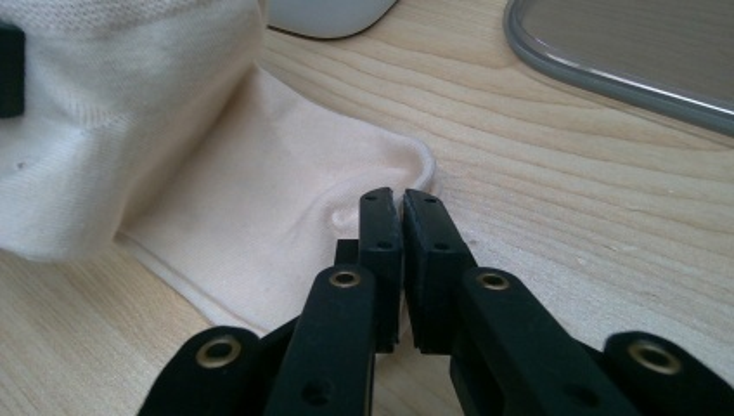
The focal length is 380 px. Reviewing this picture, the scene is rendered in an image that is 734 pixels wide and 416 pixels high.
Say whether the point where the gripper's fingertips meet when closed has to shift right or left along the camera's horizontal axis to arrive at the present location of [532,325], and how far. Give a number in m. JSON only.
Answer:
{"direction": "right", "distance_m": 0.017}

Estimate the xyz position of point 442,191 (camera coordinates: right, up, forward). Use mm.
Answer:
(26, 6, 132)

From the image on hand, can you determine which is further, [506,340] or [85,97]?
[85,97]

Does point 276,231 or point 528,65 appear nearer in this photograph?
point 276,231

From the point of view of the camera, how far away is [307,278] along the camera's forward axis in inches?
4.13

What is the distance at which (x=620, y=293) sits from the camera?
0.352ft

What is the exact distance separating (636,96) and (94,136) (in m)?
0.176

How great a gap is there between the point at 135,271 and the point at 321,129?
8.3 centimetres

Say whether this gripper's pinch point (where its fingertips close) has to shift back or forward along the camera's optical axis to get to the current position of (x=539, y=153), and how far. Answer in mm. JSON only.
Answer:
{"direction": "forward", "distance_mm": 22}

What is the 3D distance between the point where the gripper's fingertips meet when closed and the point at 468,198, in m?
0.032

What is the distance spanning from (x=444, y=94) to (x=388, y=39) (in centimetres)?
4.5

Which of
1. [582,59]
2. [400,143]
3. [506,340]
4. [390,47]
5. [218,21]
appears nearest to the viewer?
[506,340]

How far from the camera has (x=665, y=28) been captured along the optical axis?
0.503 feet

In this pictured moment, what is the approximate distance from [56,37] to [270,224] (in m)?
0.065

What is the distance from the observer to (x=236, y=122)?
0.419 feet

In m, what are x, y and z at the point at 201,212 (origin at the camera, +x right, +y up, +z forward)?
(-0.051, -0.001, 0.116)

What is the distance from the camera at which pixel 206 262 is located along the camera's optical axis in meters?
0.105

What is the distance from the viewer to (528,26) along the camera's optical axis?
0.164 m

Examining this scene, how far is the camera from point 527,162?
13.3cm

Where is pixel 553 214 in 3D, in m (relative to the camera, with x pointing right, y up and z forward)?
(0.061, -0.002, 0.122)

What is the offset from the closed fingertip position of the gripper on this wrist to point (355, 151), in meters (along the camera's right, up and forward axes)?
(-0.012, 0.023, 0.002)

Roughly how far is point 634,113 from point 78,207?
18.2 cm

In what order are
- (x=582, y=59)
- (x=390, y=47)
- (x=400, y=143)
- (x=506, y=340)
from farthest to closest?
1. (x=390, y=47)
2. (x=582, y=59)
3. (x=400, y=143)
4. (x=506, y=340)

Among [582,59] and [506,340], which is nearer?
[506,340]

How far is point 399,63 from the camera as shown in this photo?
16.7 centimetres

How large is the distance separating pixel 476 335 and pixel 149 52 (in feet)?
0.318

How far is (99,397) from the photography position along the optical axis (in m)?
0.112
